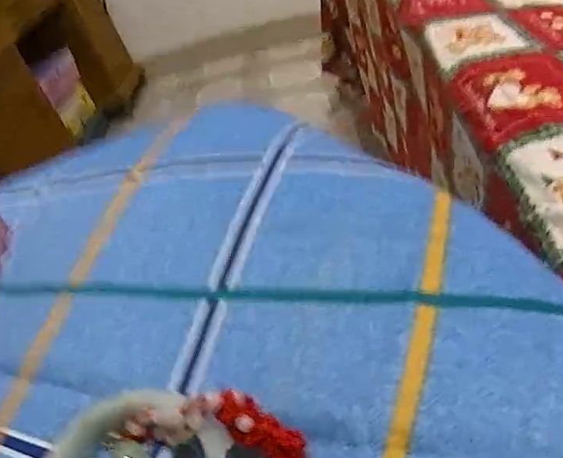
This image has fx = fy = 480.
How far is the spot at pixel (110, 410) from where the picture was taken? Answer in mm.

Approximately 151 mm

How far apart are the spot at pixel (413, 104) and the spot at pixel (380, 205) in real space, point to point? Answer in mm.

Approximately 385 mm

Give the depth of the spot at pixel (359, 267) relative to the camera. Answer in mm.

Approximately 171 mm

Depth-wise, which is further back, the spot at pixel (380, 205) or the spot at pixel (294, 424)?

The spot at pixel (380, 205)

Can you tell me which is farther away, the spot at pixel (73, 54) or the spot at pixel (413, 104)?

The spot at pixel (73, 54)

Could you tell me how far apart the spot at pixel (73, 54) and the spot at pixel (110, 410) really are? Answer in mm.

Approximately 1761 mm

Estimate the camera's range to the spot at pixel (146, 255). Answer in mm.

Approximately 211 mm

